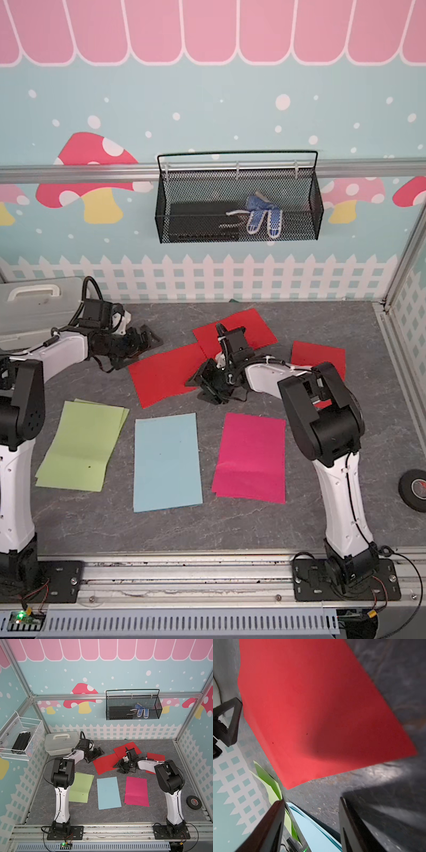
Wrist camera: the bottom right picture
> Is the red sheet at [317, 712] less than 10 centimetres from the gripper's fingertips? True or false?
True.
